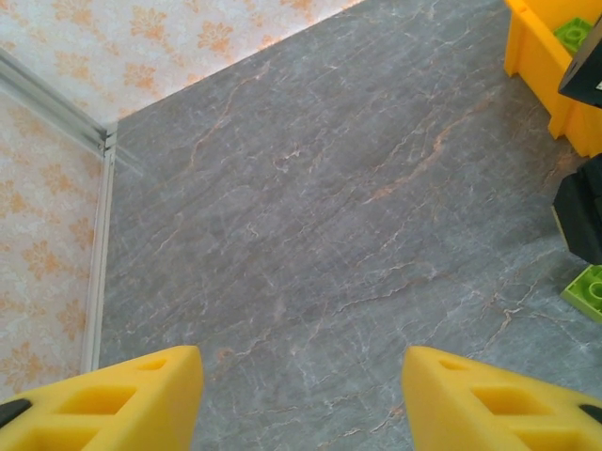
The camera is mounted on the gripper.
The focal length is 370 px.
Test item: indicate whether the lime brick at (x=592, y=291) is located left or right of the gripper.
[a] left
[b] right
[b]
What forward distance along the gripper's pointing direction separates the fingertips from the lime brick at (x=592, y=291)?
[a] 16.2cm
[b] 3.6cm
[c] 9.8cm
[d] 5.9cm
[a]
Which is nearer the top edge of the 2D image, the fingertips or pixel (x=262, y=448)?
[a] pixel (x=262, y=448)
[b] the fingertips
[b]
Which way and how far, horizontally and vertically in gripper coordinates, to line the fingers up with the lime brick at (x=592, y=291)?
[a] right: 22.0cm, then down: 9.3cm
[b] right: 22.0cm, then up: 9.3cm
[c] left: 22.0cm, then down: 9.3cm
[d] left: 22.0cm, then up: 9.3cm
[a]
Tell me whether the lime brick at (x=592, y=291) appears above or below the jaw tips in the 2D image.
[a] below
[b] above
[b]
